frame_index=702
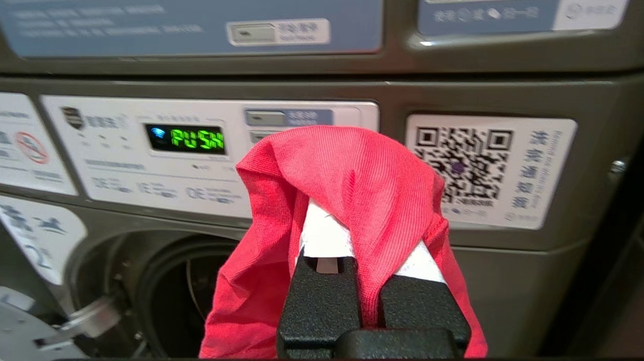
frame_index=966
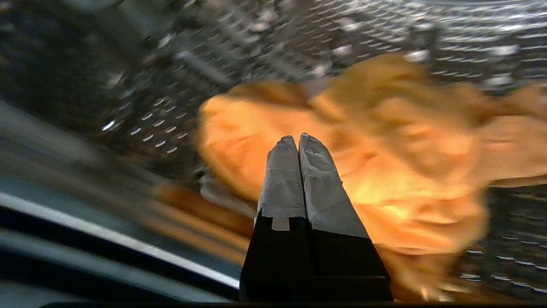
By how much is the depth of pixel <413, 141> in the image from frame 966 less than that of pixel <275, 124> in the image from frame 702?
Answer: 4.7 centimeters
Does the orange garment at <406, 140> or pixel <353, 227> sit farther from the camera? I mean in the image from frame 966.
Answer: The orange garment at <406, 140>
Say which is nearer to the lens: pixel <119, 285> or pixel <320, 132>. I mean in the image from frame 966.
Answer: Pixel <119, 285>
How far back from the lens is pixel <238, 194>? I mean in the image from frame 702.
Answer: 27.7 centimeters
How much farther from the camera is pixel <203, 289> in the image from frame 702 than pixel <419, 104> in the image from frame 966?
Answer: 43.4 centimeters
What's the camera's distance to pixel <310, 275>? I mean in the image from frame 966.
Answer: 6.9 centimeters
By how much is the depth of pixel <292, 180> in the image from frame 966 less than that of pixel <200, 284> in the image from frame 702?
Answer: 51.5 centimeters
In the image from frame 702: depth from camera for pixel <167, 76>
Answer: 24.3 centimeters
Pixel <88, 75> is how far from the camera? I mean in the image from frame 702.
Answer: 25.9 centimeters
